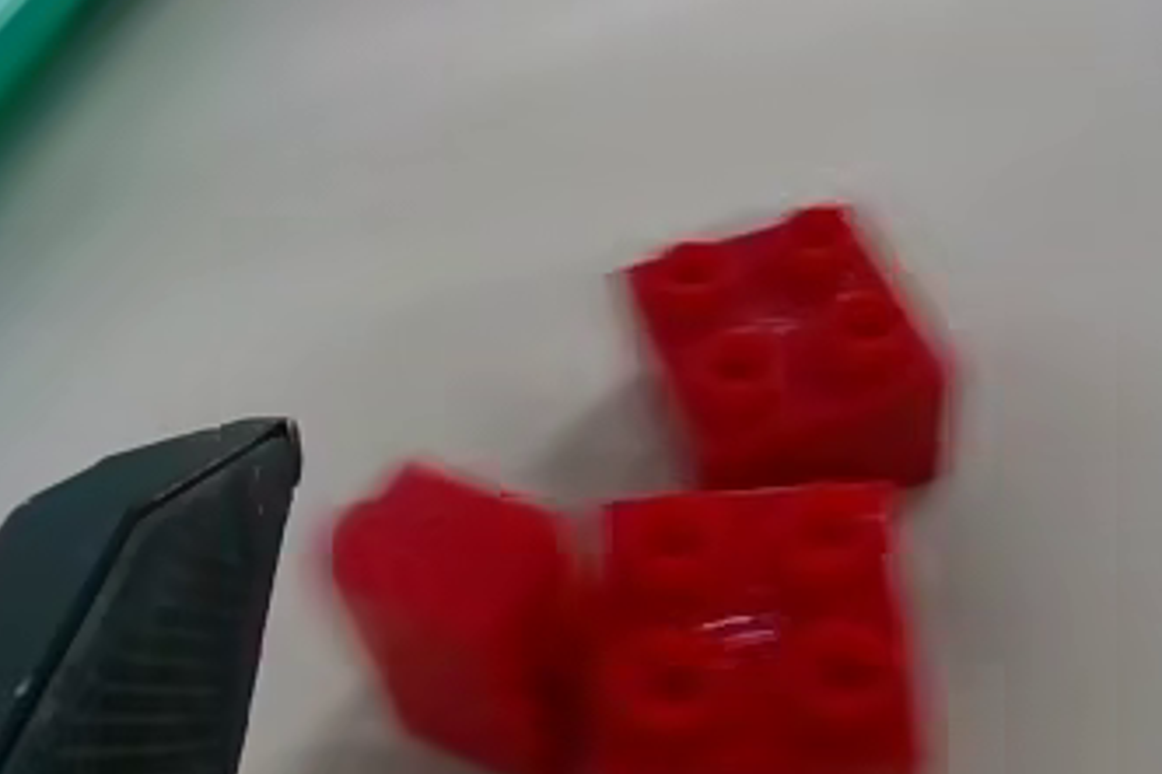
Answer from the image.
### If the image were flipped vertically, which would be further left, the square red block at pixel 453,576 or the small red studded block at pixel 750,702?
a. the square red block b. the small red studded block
a.

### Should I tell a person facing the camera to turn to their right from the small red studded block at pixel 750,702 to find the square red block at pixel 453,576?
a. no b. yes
b.

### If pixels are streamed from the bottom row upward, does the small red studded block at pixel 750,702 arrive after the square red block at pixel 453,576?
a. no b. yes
a.

